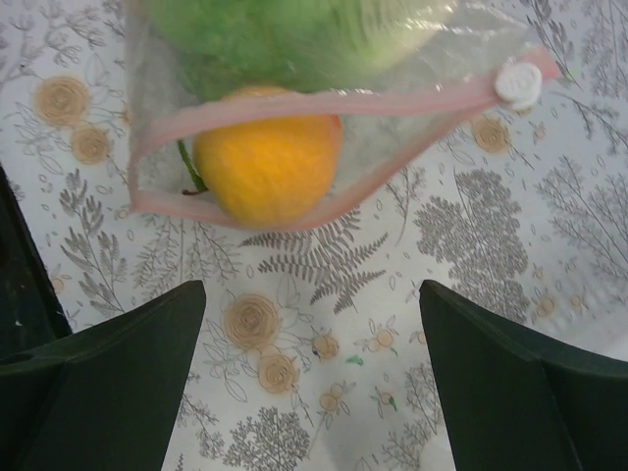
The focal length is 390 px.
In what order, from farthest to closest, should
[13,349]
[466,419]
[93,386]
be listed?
[13,349] → [466,419] → [93,386]

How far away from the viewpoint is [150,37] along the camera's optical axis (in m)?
0.294

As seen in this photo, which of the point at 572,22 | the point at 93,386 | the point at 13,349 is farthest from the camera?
the point at 572,22

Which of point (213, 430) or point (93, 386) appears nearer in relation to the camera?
point (93, 386)

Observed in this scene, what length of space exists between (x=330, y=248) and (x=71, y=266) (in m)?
0.185

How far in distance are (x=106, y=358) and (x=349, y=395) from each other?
0.225 m

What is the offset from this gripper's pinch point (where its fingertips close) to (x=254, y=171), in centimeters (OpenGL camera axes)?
(-2.7, 5.2, -3.5)

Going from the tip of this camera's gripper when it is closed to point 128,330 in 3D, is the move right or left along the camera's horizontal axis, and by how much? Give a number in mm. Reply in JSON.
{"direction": "left", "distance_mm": 44}

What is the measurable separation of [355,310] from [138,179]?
186 millimetres

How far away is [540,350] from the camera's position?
8.0cm

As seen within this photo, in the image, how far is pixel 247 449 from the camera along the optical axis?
10.48 inches

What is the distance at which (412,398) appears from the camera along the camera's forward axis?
0.918ft

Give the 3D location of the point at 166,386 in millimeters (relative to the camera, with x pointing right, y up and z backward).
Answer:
(-43, -43, -112)

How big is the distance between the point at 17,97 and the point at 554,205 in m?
0.421

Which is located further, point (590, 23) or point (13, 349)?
point (590, 23)

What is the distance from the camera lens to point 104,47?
29.1cm

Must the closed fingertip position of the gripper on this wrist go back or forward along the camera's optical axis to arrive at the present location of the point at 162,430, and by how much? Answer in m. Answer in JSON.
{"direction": "back", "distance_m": 0.040}

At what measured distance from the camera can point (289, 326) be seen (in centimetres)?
27.8

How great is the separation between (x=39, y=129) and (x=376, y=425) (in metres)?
0.326

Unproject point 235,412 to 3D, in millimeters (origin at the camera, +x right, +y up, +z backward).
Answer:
(-55, -121, -268)

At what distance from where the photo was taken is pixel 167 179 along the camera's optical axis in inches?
11.14

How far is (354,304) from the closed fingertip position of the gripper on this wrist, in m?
0.142

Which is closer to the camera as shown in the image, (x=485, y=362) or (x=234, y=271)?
(x=485, y=362)

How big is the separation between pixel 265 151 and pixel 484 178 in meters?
0.200

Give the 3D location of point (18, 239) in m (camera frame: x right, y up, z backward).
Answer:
(-0.211, 0.000, -0.272)

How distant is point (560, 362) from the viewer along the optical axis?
2.82 inches

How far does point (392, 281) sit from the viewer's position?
0.289 m
